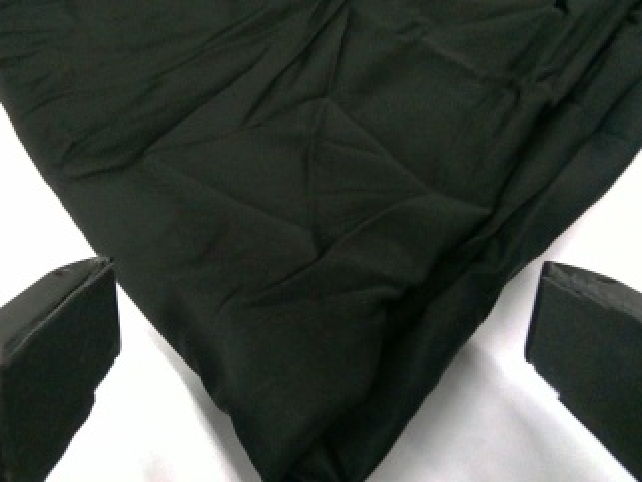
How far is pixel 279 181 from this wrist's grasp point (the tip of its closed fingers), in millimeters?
32

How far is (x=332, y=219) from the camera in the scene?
0.398 ft

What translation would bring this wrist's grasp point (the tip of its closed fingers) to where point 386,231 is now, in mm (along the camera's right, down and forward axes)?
(19, -11, 5)

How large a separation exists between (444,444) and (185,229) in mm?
85

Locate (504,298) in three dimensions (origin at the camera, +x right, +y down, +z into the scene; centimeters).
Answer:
(4.9, 1.5, 12.3)

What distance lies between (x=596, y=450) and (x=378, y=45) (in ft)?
0.430

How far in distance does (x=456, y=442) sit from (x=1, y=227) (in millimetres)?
149

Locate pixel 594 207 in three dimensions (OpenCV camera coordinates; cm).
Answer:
(8.0, -1.0, 13.6)

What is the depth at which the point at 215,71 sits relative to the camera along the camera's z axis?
15.1cm

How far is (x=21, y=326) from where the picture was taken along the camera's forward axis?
57 millimetres

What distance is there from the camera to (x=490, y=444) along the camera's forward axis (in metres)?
0.105

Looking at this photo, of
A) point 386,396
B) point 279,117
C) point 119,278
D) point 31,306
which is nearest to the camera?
point 31,306

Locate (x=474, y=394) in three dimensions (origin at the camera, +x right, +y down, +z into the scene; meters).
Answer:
(0.037, 0.038, 0.111)

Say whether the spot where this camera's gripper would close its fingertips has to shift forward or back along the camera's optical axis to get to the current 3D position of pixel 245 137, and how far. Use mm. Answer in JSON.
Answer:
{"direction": "forward", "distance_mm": 23}

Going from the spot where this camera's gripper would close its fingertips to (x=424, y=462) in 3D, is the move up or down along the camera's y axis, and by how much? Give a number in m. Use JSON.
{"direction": "down", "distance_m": 0.043}

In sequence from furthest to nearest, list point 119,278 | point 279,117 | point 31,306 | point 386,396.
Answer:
point 279,117 → point 119,278 → point 386,396 → point 31,306

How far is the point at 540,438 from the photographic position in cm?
10.6

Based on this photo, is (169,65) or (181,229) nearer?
(181,229)

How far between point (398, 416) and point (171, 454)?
2.29 inches

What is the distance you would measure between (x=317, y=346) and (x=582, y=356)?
46 millimetres

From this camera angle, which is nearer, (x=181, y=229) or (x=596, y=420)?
(x=596, y=420)

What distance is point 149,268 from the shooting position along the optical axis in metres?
0.106

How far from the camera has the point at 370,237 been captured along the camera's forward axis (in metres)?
0.117

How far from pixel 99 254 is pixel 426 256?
86mm

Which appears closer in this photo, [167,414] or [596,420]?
[596,420]

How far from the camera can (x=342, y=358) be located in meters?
0.085

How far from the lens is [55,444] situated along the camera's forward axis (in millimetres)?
61
